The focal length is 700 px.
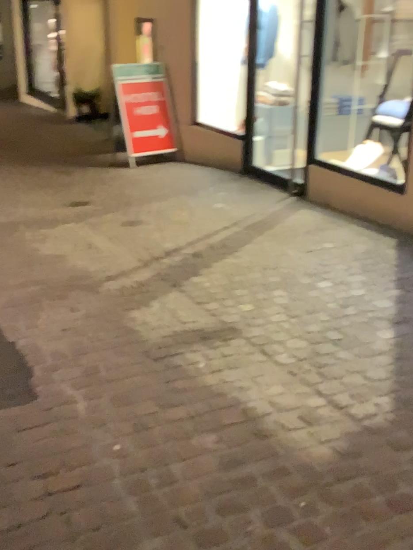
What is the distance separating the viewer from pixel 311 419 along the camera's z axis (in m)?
2.65

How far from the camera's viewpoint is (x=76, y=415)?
2683mm

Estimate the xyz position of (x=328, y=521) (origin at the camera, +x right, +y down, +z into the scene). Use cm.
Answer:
(36, 72, 209)

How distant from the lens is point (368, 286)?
157 inches

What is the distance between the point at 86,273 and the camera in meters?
4.29

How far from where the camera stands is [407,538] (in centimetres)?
202

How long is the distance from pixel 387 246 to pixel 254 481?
2783 mm

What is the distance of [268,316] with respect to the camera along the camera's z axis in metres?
3.62

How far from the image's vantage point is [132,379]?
2961mm

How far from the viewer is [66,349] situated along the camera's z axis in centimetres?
325

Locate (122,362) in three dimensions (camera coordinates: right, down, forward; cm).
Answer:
(-37, 39, 311)

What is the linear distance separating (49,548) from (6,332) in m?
1.64

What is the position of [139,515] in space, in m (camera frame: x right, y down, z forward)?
(-0.20, 0.71, 2.12)

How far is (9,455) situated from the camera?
2420mm

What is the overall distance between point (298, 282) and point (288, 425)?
5.17 ft
